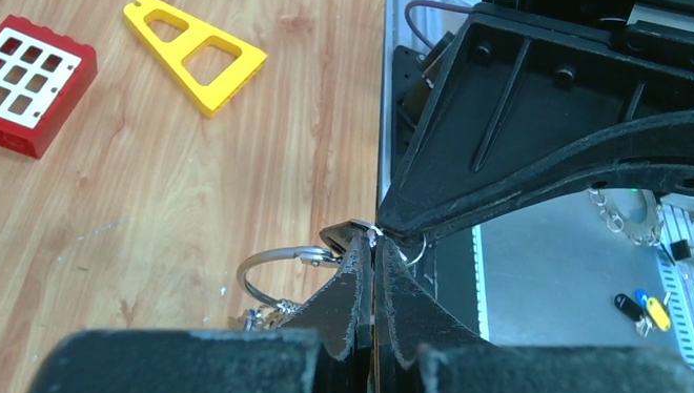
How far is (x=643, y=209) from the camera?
26.45 inches

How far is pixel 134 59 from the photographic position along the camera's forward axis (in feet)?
1.43

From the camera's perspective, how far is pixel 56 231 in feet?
1.16

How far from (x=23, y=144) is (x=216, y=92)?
6.18 inches

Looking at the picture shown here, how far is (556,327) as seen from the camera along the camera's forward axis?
1.691 ft

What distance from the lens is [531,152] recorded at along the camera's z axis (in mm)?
146

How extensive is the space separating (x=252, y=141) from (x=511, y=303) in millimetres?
331

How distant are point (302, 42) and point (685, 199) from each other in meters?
0.66

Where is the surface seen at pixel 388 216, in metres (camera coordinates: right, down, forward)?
(0.014, 0.007, 0.152)

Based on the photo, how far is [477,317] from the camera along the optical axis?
0.47 metres

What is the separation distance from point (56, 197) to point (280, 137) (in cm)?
19.7

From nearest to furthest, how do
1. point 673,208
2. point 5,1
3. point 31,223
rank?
1. point 31,223
2. point 5,1
3. point 673,208

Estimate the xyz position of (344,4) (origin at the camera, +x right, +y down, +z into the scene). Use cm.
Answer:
(-0.3, -24.7, 58.3)

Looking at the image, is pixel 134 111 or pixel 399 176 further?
pixel 134 111

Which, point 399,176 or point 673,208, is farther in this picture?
point 673,208

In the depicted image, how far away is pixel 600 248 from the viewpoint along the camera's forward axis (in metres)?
0.60

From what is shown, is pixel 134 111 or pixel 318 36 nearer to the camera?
pixel 134 111

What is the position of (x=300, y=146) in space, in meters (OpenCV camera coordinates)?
(-0.047, -0.051, 0.471)

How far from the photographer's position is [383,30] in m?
0.59

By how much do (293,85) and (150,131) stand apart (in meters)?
0.16

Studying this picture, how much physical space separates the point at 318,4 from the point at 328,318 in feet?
1.79

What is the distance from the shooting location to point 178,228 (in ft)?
1.28

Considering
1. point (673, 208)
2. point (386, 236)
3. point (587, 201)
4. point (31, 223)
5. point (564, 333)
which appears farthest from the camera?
point (673, 208)
